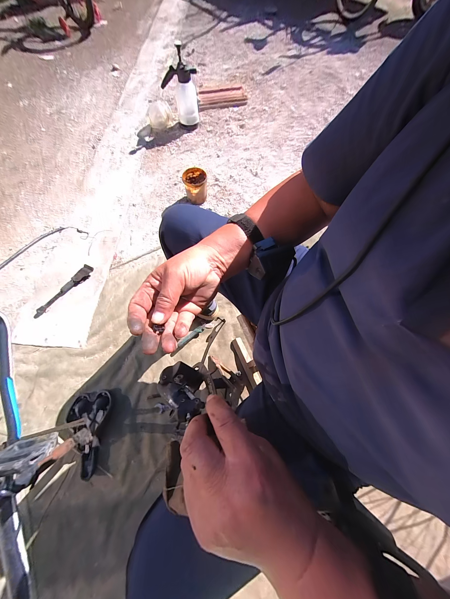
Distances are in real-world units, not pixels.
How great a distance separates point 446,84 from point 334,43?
2.307 metres

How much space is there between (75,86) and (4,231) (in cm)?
131.5

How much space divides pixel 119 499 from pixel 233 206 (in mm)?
1263

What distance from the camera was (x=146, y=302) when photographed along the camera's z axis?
0.828 ft

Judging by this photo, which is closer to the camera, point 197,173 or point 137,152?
point 197,173

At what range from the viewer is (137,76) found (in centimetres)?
153.3

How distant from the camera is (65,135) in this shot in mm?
1288

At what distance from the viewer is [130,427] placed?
68.9cm

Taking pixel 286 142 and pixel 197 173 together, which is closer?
pixel 197 173

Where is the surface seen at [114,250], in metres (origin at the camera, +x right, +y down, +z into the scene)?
(-0.534, -0.236, 0.991)

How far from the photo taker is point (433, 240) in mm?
126

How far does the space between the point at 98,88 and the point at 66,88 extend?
0.216 meters

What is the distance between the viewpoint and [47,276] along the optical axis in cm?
91.9

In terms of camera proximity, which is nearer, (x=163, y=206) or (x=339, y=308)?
(x=339, y=308)

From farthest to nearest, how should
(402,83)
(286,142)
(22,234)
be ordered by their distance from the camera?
(286,142) → (22,234) → (402,83)

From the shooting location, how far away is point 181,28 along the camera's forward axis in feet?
5.687

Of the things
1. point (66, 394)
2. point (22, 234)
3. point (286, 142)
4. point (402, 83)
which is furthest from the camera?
point (286, 142)

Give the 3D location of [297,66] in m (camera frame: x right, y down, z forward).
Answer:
(0.510, -1.641, 1.443)

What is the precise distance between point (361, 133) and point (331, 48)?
2216 mm

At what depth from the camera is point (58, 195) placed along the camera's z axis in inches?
43.11

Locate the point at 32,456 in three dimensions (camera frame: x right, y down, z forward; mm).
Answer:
(-276, 226, 294)

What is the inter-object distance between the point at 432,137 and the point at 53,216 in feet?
4.583

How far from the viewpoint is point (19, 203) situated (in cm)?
107.7
